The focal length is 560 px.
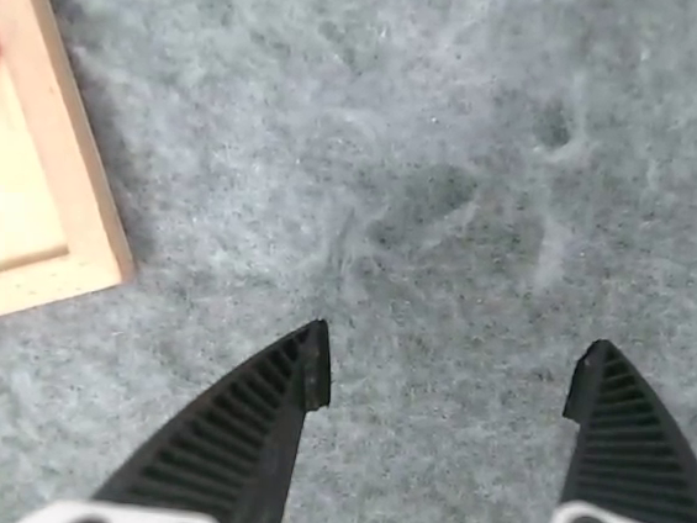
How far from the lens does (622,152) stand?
0.139m

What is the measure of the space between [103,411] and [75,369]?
0.51 inches

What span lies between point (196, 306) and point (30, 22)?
0.074 meters

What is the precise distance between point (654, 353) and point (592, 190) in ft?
0.155

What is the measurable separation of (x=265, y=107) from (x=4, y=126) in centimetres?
6.1

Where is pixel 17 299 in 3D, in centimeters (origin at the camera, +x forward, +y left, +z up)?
(13.3, 7.7, -0.9)

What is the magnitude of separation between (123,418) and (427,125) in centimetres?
10.8

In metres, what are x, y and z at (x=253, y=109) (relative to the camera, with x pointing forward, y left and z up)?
(0.135, 0.023, 0.037)

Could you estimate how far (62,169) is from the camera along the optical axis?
0.127 meters

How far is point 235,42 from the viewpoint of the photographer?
0.433 ft

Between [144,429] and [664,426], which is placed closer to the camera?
[664,426]

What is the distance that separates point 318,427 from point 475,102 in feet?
0.302

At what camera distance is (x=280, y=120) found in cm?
13.6

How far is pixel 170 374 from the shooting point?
0.146m

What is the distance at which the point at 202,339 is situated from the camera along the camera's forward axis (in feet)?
0.475

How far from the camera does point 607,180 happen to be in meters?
0.140

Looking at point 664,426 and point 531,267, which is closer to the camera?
point 664,426

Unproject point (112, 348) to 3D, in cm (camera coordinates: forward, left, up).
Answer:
(14.5, 6.0, -2.2)

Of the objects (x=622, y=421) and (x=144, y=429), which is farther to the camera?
(x=144, y=429)

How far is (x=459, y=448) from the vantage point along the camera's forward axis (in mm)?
151

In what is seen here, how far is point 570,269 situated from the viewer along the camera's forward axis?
0.472 feet
